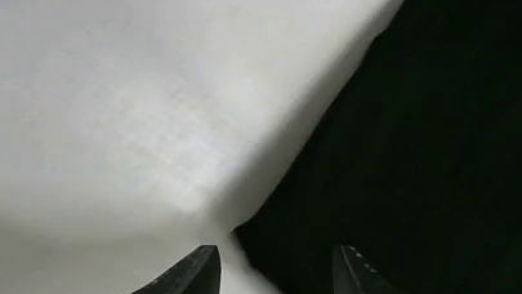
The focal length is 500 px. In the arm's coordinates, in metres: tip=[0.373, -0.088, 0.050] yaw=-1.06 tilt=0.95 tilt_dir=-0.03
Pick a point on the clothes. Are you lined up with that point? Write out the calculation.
Clothes: at (504, 143)
Where the gripper would land if it went straight down: (212, 238)
Offset right in the picture ≈ 0.167 m
Offset up in the picture ≈ 0.035 m
Picture right, in the arm's axes = (cos(yaw), sin(yaw)) = (cos(-1.06), sin(-1.06)) = (0.489, -0.872)
Picture up, in the arm's axes = (-sin(yaw), cos(yaw)) = (0.872, 0.489)
Move = offset right · picture right + offset up · picture up = 0.167 · (0.489, -0.872) + 0.035 · (0.872, 0.489) = (0.112, -0.129) m
Goal = tip + move = (0.373, -0.088) + (0.112, -0.129) = (0.485, -0.217) m
Length of the move = √(0.112² + (-0.129)²) = 0.171 m
Lined up (within 0.02 m)? 0.171 ≥ 0.02, so no
